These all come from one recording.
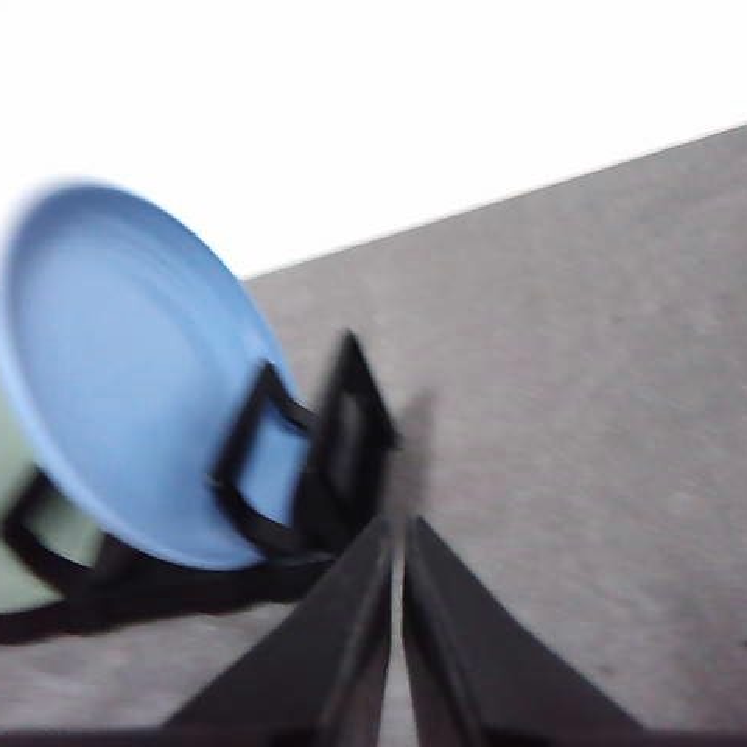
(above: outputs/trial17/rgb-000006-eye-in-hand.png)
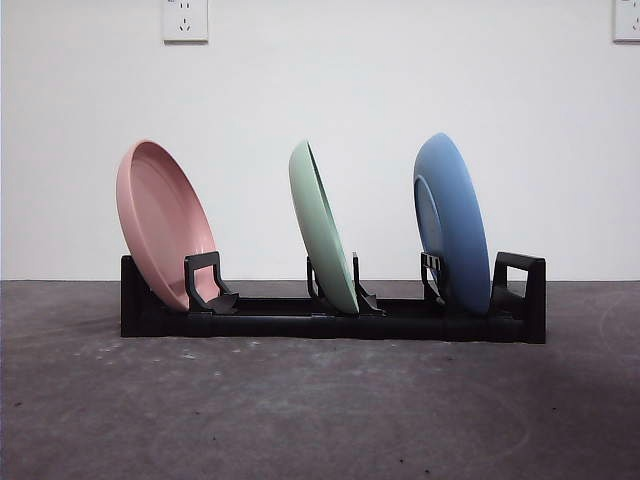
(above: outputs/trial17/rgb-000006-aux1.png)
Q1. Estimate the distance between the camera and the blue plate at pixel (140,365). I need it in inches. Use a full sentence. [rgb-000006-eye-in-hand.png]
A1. In camera coordinates, the blue plate at pixel (140,365) has a depth of 13.9 inches.

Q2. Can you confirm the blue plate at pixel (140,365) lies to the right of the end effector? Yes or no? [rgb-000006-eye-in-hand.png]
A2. No.

